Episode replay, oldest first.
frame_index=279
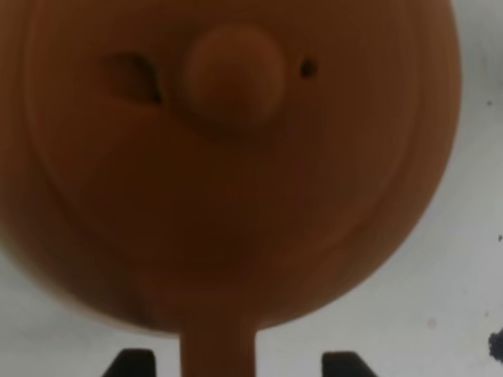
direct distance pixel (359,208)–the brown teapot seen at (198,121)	1 inch.
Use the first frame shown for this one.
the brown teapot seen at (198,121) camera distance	4 inches.
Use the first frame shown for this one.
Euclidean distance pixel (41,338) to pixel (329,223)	4 inches.
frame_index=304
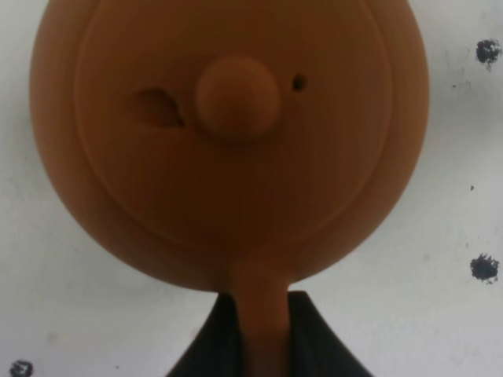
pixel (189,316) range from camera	6 inches.
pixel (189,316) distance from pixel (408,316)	3 inches.
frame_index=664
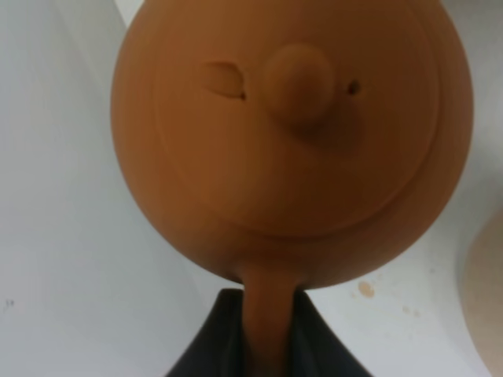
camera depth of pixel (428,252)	7 inches.
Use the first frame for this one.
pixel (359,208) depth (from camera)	4 inches.
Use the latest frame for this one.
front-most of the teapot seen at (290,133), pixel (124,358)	The teapot seen at (290,133).
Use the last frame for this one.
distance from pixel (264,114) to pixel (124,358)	11 inches.
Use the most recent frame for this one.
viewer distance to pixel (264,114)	3 inches.
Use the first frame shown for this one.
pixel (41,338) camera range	6 inches.
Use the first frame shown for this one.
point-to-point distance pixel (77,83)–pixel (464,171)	4 inches.
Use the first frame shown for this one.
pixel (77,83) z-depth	4 inches.
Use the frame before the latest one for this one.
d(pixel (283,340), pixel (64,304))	3 inches.
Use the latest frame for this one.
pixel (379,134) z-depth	4 inches.
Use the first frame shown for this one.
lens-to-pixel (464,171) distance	7 inches.
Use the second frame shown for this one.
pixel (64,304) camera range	6 inches.
